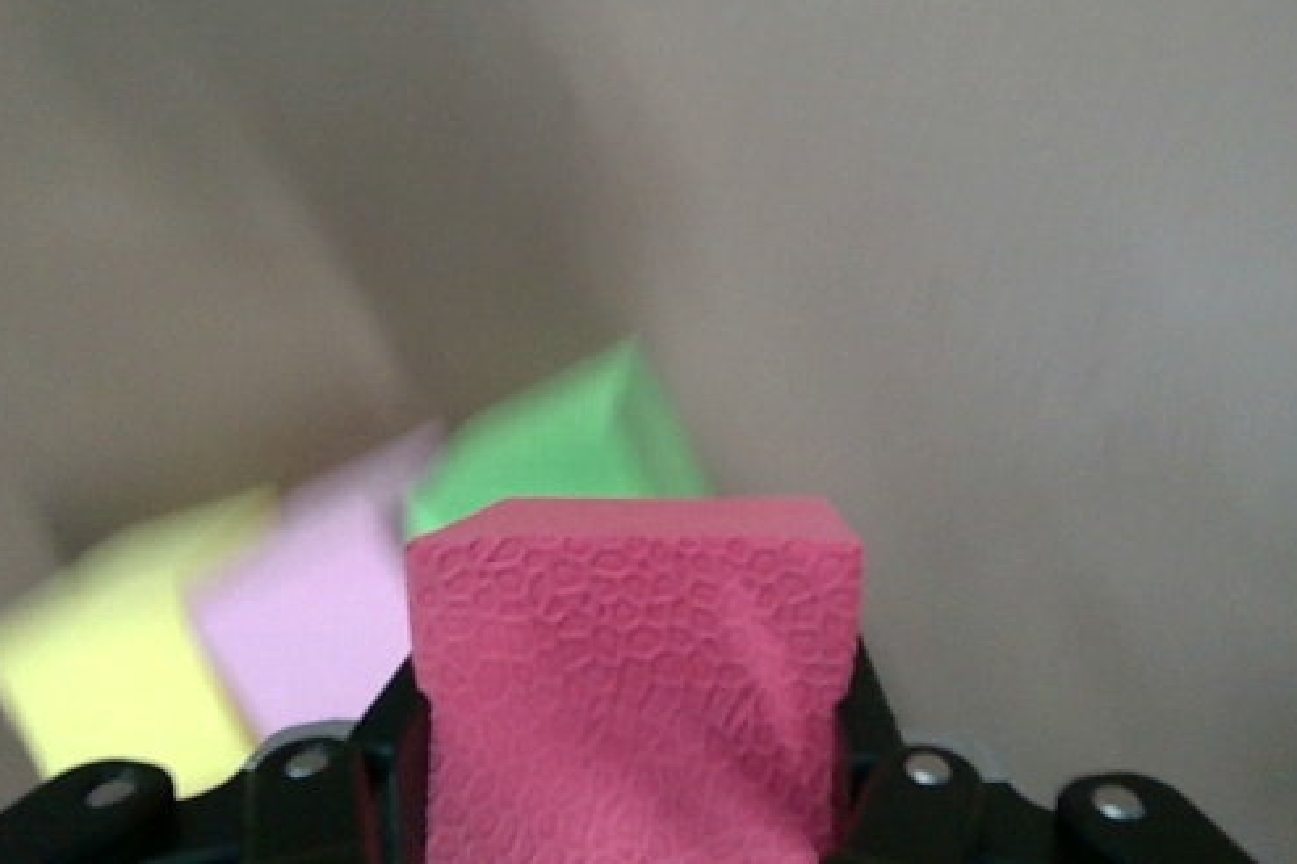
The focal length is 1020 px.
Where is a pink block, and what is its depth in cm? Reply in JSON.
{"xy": [634, 665], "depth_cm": 12.7}
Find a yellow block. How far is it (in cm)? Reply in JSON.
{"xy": [103, 676], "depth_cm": 26.6}
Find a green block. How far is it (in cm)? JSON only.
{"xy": [592, 434], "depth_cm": 24.7}
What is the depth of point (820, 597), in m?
0.127
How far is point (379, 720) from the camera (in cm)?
12.6
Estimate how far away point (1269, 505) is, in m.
0.304
